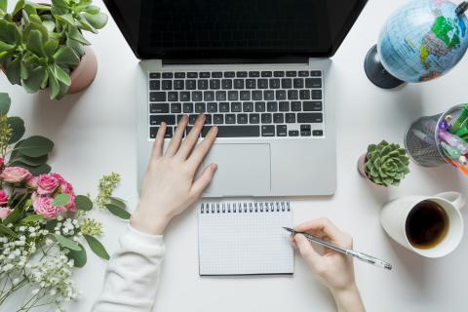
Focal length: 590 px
In camera coordinates, the laptop keyboard near x=240, y=101 has a depth of 90.2 centimetres.
Seen from the camera, the silver pen near x=344, y=250 lies at a depth of 86.6 centimetres.
The camera's distance to the white coffee mug near x=403, y=211 comes out to 85.1 centimetres.
Relative to the camera, the globe stand near x=378, y=71 sits at a depth of 91.4 centimetres.
The laptop key near x=234, y=131 has a depth from the camera of 90.1 centimetres.
In this image, the depth of the spiral notebook near x=245, y=238 is roughly 90.9 centimetres.
Taking depth into account, the silver pen near x=344, y=250 and the laptop keyboard near x=240, y=101 are 27.2 centimetres apart.
The spot at pixel x=277, y=128 sits 90.2 centimetres from the camera.
